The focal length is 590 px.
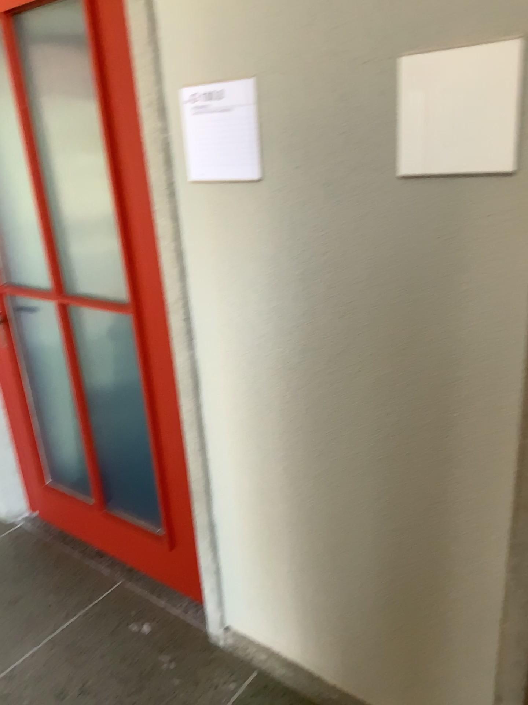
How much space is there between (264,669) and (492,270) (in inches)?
56.7

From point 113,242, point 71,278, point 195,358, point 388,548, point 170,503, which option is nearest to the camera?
point 388,548

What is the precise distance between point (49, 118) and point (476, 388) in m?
2.58

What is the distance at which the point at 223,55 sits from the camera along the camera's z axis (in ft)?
4.14

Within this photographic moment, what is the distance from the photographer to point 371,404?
4.32 ft

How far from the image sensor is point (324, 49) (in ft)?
3.70

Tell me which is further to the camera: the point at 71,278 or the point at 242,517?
the point at 71,278

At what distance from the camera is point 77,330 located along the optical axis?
2.07 meters

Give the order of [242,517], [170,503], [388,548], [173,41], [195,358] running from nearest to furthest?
[173,41]
[388,548]
[195,358]
[242,517]
[170,503]

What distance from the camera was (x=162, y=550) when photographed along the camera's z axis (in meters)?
2.12

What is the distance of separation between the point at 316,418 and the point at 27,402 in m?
1.71

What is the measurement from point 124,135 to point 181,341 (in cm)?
58

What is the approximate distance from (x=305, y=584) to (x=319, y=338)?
737 mm

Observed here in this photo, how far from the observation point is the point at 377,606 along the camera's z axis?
1.50 meters

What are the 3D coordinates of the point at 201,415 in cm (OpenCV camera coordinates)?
(-18, 20, 165)

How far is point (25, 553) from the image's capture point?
2.47 m

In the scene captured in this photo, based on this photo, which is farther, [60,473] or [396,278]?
[60,473]

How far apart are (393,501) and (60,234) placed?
200cm

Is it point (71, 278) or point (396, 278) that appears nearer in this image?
point (396, 278)

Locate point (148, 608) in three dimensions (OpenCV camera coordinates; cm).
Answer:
(-42, 96, 213)

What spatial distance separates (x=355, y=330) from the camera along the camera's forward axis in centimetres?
128

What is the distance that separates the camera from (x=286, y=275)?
4.41ft

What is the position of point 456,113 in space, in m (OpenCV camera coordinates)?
(0.34, -0.40, 1.02)
